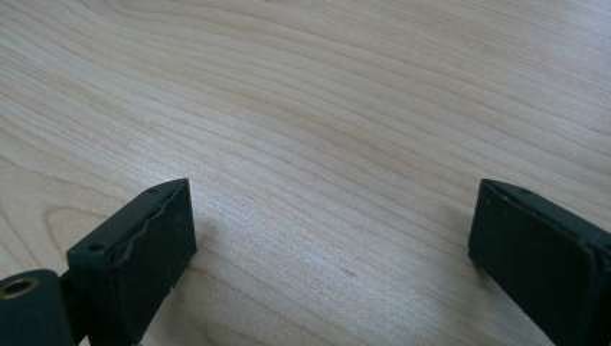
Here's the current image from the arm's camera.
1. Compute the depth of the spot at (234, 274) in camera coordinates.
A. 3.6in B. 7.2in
A. 3.6in
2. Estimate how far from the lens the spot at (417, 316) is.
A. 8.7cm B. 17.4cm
A. 8.7cm
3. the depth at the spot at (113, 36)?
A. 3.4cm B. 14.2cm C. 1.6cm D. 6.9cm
B. 14.2cm
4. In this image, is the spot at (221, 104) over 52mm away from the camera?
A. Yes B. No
A. Yes
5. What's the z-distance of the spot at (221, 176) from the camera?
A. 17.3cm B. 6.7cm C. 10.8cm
C. 10.8cm
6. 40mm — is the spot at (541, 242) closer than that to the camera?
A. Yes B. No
B. No
